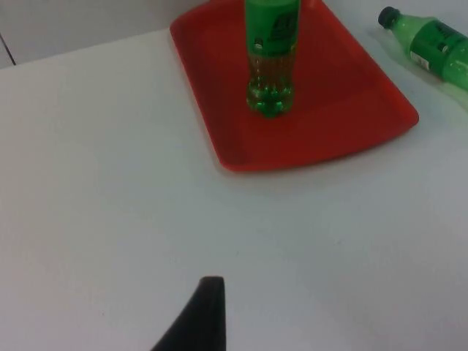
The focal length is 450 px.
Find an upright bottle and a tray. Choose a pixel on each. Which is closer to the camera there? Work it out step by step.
Upright bottle: pixel (270, 66), depth ≈ 52.9 cm
Tray: pixel (336, 110), depth ≈ 58.9 cm
Depths: 52.9 < 58.9
Closer to the camera: upright bottle
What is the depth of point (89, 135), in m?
0.58
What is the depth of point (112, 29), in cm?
70.3
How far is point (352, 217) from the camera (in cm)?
48.4
